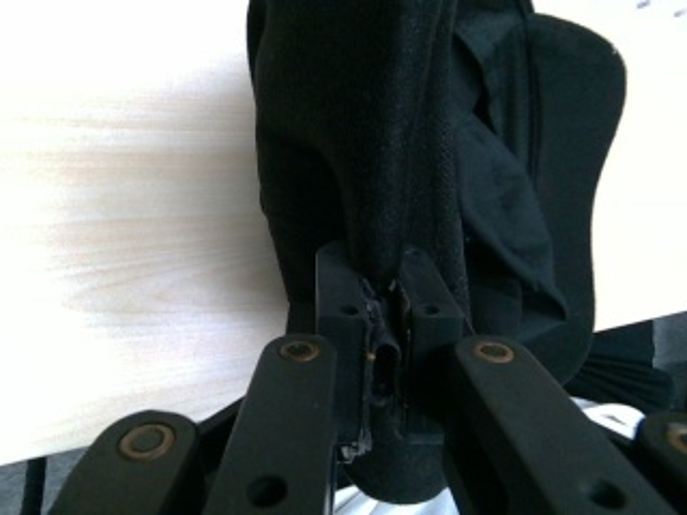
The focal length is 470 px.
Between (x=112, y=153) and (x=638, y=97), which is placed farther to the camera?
(x=638, y=97)

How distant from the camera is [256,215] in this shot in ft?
0.790

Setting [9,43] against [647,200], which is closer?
[9,43]

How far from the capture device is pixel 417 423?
86mm

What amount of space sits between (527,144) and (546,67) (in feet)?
0.164

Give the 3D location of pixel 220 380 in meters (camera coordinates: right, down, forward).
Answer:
(-0.065, 0.065, 0.243)

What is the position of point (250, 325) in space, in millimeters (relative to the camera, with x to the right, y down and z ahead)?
(-50, 36, 246)

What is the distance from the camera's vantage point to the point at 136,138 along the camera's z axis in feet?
0.695

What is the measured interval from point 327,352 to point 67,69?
19.5 cm

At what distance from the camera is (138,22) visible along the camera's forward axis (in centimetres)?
20.6

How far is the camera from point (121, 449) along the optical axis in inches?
2.18

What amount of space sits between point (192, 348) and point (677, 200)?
1.311ft

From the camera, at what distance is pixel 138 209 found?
0.216m

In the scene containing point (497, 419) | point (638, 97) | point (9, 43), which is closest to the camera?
point (497, 419)

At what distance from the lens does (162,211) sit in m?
0.220

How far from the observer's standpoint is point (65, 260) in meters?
0.205

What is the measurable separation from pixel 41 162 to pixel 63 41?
5.2 cm

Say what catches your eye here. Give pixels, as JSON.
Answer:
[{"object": "black fabric", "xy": [378, 162]}]
